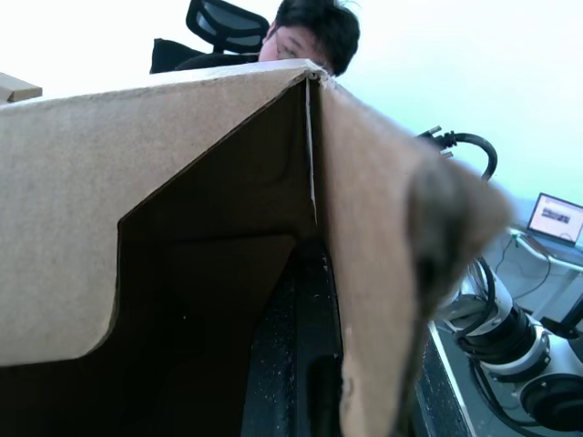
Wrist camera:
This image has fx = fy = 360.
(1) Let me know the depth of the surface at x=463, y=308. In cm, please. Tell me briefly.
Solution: The distance from the camera to the surface at x=463, y=308 is 29.6 centimeters.
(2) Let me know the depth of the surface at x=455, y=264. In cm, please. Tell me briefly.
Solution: The distance from the camera to the surface at x=455, y=264 is 4.7 centimeters.
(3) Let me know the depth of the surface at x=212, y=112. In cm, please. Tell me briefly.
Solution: The distance from the camera to the surface at x=212, y=112 is 5.7 centimeters.
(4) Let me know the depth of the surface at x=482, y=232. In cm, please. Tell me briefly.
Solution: The distance from the camera to the surface at x=482, y=232 is 6.0 centimeters.
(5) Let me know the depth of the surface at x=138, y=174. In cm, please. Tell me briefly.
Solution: The distance from the camera to the surface at x=138, y=174 is 5.7 centimeters.
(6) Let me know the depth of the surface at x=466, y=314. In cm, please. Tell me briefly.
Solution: The distance from the camera to the surface at x=466, y=314 is 30.1 centimeters.
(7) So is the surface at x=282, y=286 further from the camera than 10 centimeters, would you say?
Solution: no
